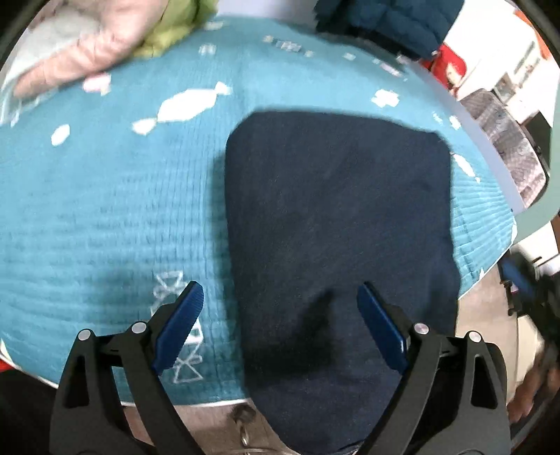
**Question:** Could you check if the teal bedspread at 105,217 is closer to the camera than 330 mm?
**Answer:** yep

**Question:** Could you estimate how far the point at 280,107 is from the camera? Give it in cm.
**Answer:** The camera is 30.2 cm from the point at 280,107.

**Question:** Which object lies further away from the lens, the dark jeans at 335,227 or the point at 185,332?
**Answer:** The dark jeans at 335,227.

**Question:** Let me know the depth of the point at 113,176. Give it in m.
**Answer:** Its depth is about 0.188 m.

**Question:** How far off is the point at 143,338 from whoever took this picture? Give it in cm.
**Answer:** About 6.2 cm.

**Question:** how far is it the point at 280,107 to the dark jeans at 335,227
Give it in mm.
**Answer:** Around 237 mm.

